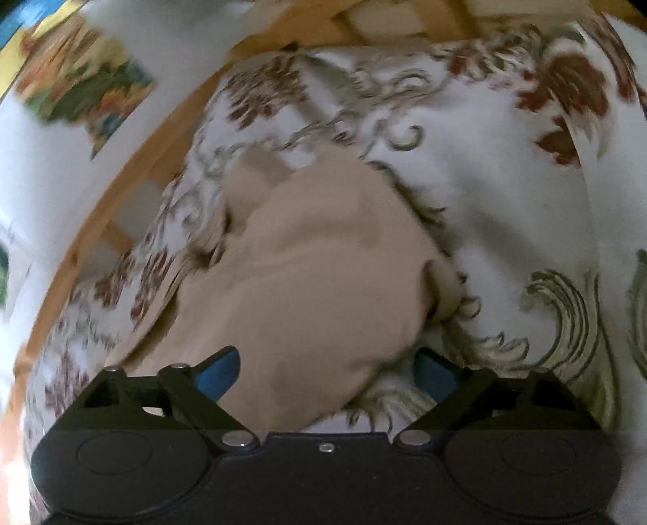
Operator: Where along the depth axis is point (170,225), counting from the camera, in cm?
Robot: Around 47.9 centimeters.
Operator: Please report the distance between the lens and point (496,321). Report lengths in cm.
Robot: I'd say 12.7 centimeters.
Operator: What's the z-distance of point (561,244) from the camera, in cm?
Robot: Somewhere near 10.1 centimeters.
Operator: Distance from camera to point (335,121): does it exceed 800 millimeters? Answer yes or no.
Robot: No.
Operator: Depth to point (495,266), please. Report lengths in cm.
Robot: Looks like 13.1 centimeters.
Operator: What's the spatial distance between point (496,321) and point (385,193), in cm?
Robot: Somewhere around 8.8 centimeters.
